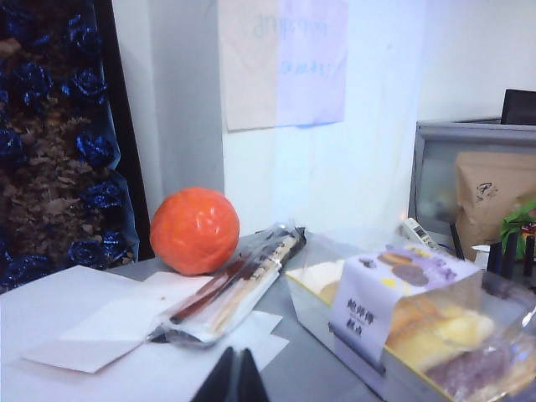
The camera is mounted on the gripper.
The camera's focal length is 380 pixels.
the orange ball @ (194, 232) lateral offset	Left by 0.057 metres
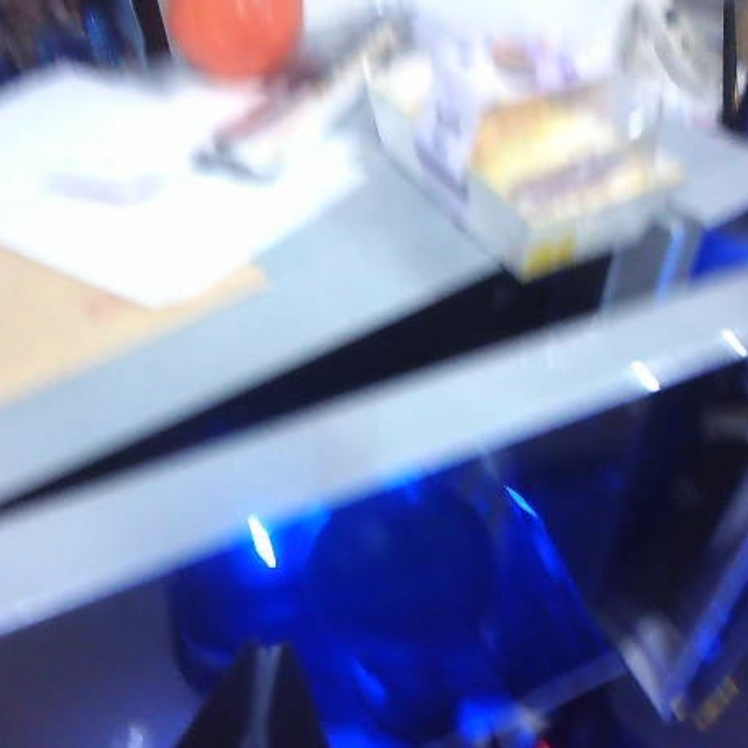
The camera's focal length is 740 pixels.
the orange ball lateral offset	Left by 0.051 metres
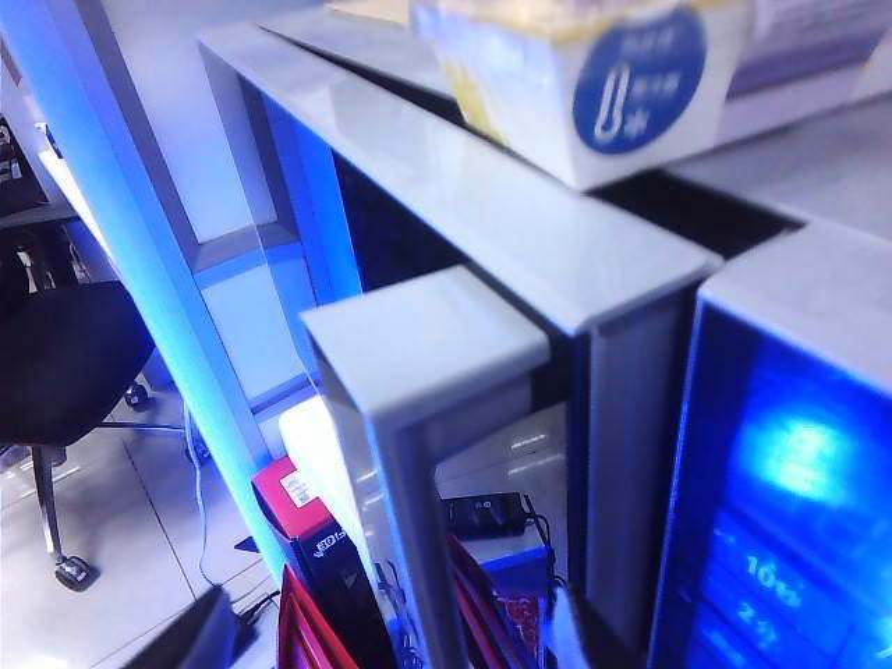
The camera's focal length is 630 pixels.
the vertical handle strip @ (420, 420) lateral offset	Right by 0.003 metres
